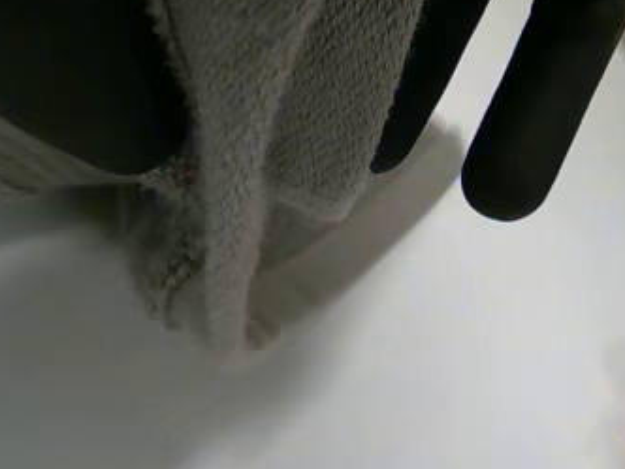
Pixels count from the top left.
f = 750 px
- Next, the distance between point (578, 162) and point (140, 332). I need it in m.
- around 0.303 m
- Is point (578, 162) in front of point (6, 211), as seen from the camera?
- no
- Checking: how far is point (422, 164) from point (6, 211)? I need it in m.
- around 0.185 m
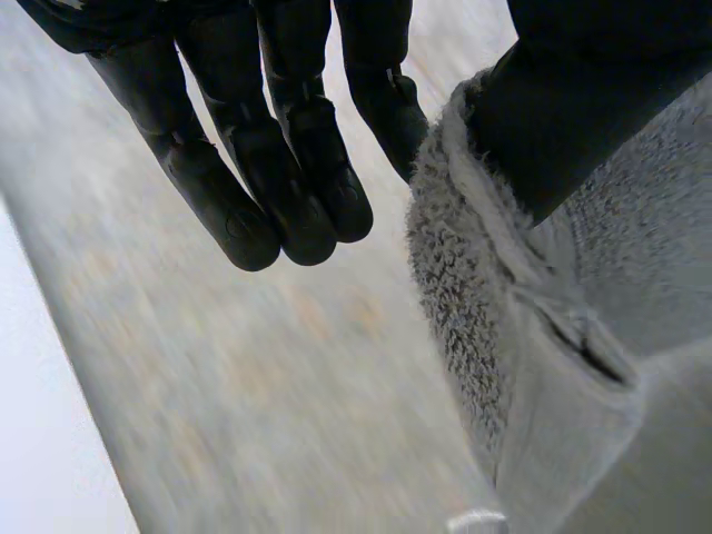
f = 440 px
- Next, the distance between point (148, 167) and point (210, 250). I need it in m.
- around 0.155 m
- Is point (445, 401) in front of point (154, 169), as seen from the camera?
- yes
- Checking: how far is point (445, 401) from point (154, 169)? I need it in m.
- around 0.497 m
